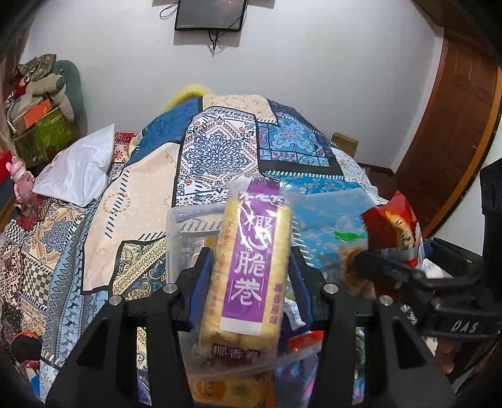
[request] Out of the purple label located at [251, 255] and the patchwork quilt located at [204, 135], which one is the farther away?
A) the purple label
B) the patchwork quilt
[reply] B
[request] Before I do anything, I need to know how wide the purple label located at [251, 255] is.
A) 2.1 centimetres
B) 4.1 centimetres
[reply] A
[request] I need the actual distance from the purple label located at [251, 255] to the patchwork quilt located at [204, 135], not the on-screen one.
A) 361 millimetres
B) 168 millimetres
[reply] A
